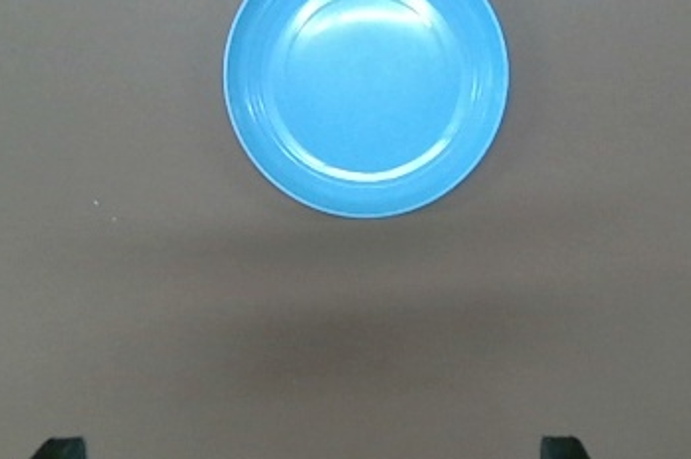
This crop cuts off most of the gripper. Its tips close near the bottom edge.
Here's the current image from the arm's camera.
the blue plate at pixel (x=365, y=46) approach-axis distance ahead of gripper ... 0.393 m
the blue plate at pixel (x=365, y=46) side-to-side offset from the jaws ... right 0.010 m
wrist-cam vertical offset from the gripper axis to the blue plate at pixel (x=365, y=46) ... up 0.112 m
